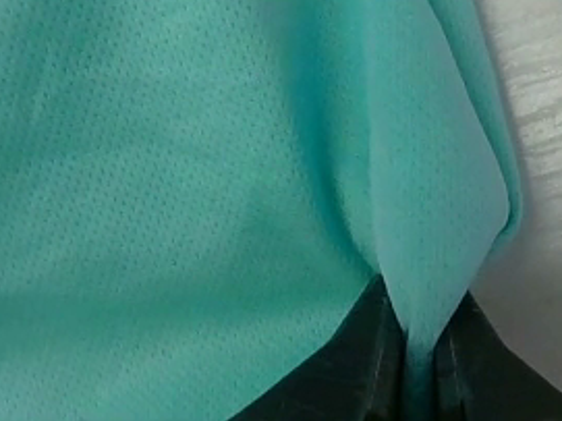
From the lens, the point at <513, 164> is about fourteen centimetres away.
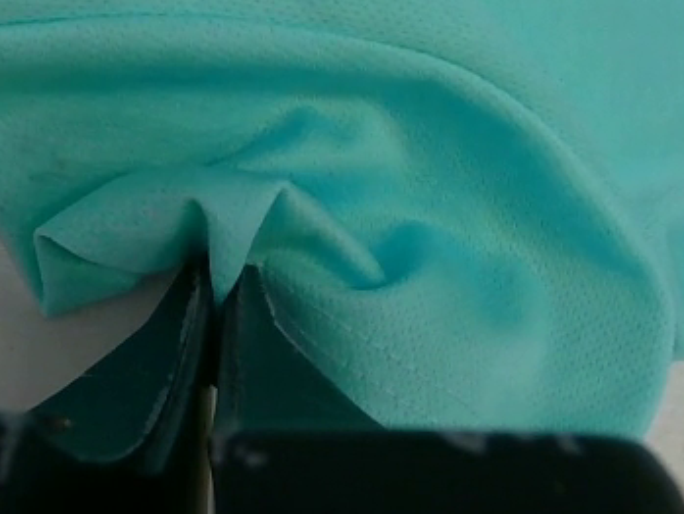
From the lens, the point at <191, 216> is about fourteen centimetres away.
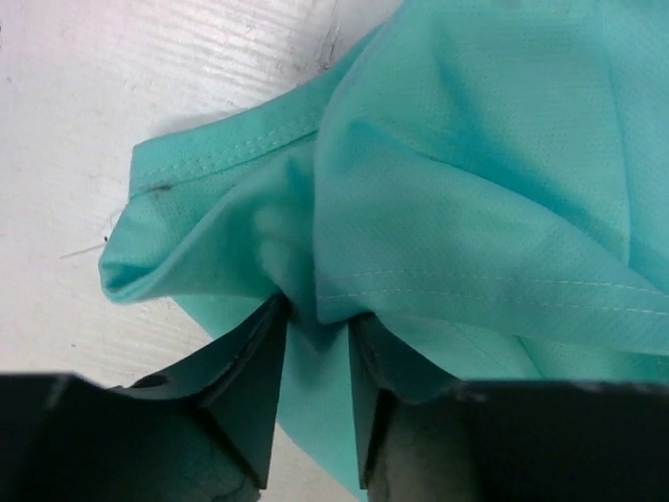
From the lens, the point at <516, 259> is about thirteen centimetres away.
